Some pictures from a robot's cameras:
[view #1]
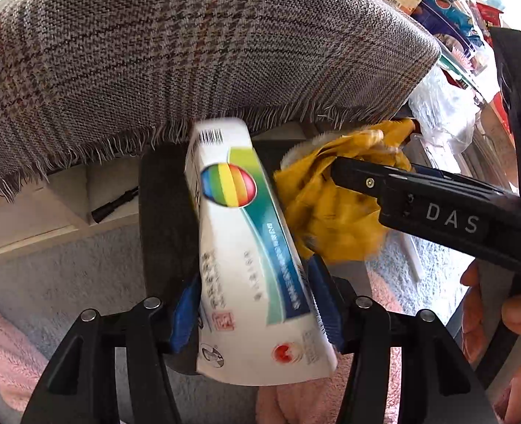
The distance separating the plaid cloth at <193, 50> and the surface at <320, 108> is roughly fifteen centimetres.
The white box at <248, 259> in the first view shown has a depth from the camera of ten centimetres.
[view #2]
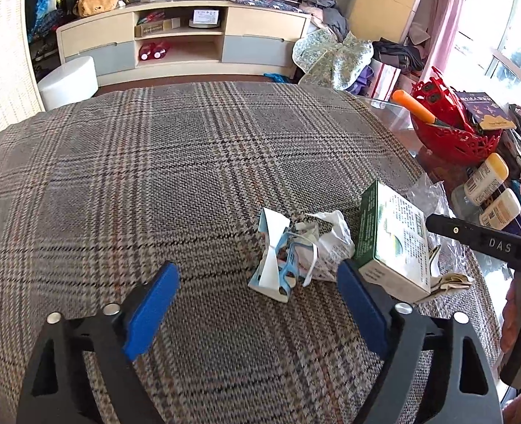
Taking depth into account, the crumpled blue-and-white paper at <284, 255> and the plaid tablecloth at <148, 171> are fourteen centimetres apart.
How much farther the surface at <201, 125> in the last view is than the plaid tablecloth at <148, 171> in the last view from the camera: five centimetres.
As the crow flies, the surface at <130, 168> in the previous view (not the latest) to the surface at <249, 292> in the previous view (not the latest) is thirty-four centimetres.
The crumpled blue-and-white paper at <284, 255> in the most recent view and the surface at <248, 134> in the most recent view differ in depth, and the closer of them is the crumpled blue-and-white paper at <284, 255> in the most recent view.
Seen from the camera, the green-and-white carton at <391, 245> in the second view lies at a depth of fourteen centimetres.
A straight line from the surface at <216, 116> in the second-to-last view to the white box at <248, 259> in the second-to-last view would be thirteen centimetres long.
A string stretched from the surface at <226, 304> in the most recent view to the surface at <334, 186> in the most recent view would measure fifteen centimetres.
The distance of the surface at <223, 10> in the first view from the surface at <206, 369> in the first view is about eighteen centimetres.
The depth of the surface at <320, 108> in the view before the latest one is twenty-two centimetres.
